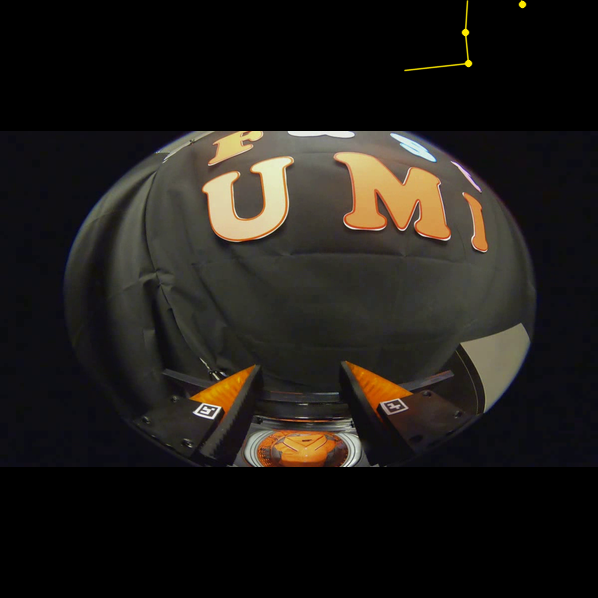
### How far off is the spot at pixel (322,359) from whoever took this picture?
From the viewpoint of this photo, the spot at pixel (322,359) is 55.4 centimeters away.

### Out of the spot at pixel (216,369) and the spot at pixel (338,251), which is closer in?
Of the spot at pixel (216,369) and the spot at pixel (338,251), the shallower in depth is the spot at pixel (338,251).

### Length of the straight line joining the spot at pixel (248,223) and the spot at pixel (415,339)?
The vector from the spot at pixel (248,223) to the spot at pixel (415,339) has a length of 70.9 centimeters.

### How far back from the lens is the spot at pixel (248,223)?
The distance between the camera and the spot at pixel (248,223) comes out to 38.3 centimeters.

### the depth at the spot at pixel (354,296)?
The distance from the camera to the spot at pixel (354,296) is 43.7 centimeters.

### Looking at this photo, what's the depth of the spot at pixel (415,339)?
Seen from the camera, the spot at pixel (415,339) lies at a depth of 46.3 centimeters.

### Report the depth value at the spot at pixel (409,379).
The scene depth at the spot at pixel (409,379) is 54.6 centimeters.

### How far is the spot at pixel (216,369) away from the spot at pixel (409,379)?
In the real scene, the spot at pixel (216,369) and the spot at pixel (409,379) are separated by 93.7 centimeters, point to point.

